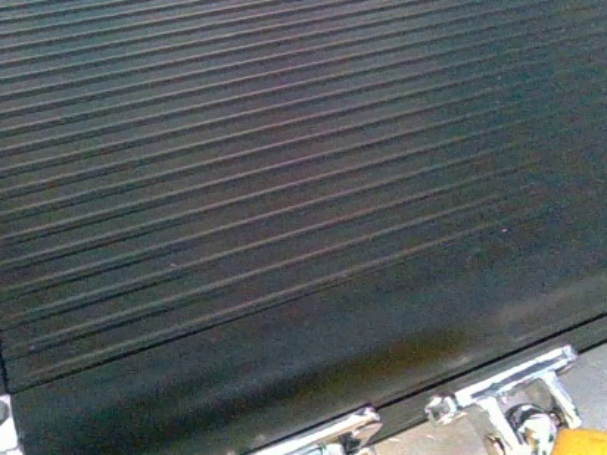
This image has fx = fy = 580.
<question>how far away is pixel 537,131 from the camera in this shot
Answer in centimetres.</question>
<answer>Approx. 11.7 cm.</answer>
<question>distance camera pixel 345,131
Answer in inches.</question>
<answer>Approx. 4.3 in.</answer>
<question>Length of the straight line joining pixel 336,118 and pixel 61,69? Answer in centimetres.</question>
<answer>Approx. 5.5 cm.</answer>
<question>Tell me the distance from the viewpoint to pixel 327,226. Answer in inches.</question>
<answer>Approx. 3.8 in.</answer>
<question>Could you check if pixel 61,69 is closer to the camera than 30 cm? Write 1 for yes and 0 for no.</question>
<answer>1</answer>
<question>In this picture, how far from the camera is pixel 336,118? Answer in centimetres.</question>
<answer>Approx. 11.2 cm.</answer>
